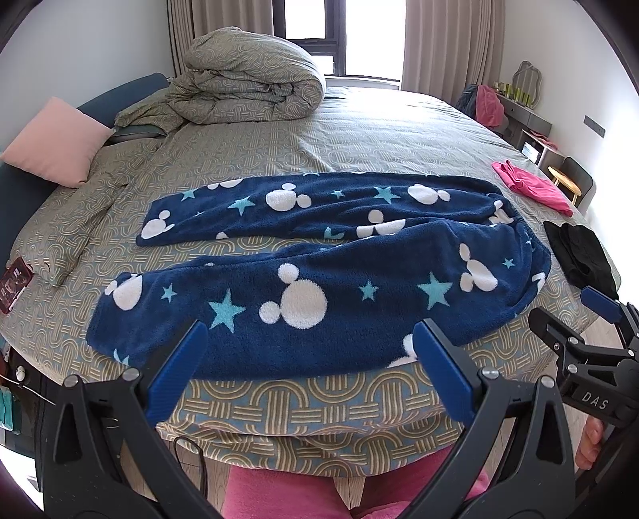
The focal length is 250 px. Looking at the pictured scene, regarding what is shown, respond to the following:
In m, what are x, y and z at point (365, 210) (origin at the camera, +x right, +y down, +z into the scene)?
(0.102, -0.081, 0.442)

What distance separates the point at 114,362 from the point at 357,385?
0.344m

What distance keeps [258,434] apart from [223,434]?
0.049 m

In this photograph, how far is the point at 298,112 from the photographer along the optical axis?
0.840 metres

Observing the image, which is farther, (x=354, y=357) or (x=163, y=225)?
(x=163, y=225)

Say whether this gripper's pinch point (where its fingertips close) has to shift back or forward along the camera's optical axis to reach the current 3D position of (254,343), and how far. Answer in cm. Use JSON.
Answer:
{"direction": "forward", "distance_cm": 15.0}

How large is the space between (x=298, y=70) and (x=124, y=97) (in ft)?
3.391

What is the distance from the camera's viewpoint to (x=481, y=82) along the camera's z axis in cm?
176.9

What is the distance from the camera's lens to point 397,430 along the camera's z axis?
0.237 m

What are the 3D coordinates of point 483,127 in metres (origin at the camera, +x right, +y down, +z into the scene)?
(0.945, -0.688, 0.964)

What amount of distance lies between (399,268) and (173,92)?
114.2 cm

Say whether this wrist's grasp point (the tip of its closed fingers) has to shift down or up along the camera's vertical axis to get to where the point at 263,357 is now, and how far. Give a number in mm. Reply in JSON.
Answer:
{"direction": "down", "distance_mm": 85}

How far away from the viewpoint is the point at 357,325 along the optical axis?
0.293m

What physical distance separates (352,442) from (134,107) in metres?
1.424

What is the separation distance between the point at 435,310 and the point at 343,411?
0.588 feet

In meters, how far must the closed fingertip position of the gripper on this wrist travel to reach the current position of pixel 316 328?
0.173

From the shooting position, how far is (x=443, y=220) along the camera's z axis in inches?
14.07

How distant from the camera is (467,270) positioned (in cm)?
33.1

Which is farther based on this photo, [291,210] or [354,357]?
[291,210]

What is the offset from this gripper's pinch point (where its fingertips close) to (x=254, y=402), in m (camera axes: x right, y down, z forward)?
(-0.063, 0.135, 0.111)

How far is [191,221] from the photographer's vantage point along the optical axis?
44.1 cm

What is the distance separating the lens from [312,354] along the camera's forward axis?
10.62 inches

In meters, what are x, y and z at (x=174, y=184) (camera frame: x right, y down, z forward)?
(-0.364, -0.189, 0.578)

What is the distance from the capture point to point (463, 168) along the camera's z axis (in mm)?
606

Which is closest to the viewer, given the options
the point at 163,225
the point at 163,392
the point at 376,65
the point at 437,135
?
the point at 163,392

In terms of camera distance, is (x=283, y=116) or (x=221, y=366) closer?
(x=221, y=366)

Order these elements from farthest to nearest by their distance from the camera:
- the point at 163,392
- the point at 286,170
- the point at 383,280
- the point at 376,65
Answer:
the point at 376,65, the point at 286,170, the point at 383,280, the point at 163,392
